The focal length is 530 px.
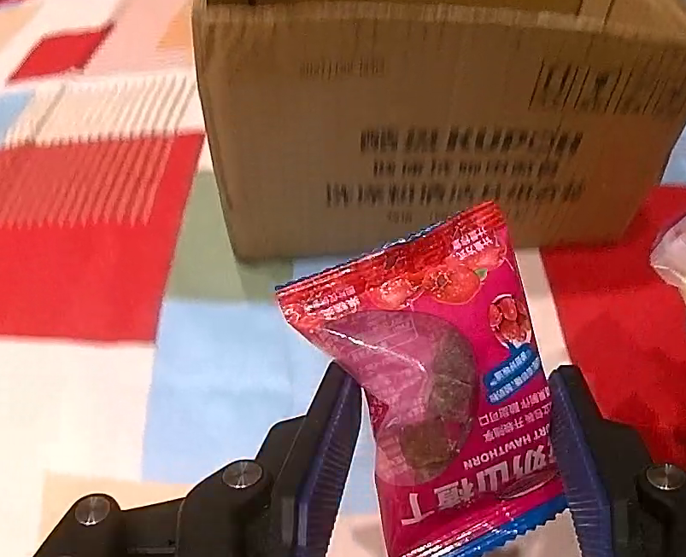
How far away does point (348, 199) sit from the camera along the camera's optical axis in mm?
252

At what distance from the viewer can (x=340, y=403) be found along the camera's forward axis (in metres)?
0.104

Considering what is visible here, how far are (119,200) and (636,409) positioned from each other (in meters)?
0.335

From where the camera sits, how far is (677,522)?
0.191ft

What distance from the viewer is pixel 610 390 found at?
0.243 m

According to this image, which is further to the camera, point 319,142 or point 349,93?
point 319,142

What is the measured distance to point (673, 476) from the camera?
0.067 metres

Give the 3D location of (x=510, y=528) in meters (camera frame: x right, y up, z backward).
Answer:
(0.036, -0.059, -0.108)

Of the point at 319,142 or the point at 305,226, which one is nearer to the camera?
the point at 319,142

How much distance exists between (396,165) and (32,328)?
22.6cm

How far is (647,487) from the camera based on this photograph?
6.7cm

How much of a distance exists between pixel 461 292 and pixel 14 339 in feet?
0.891

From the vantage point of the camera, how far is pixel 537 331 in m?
0.266

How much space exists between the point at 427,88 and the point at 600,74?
2.95 inches

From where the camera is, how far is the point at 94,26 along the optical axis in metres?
0.486

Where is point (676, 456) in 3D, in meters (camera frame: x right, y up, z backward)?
(0.164, -0.096, -0.218)

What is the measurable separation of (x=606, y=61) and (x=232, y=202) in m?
0.182

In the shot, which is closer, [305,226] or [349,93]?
[349,93]

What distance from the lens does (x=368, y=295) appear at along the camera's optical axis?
11.2 cm

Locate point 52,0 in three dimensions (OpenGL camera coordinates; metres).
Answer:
(-0.406, 0.346, -0.547)

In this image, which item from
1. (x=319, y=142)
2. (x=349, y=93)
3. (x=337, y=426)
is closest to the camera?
(x=337, y=426)

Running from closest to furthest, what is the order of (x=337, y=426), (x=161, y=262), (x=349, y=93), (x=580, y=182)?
(x=337, y=426)
(x=349, y=93)
(x=580, y=182)
(x=161, y=262)

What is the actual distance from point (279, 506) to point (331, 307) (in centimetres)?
4.7
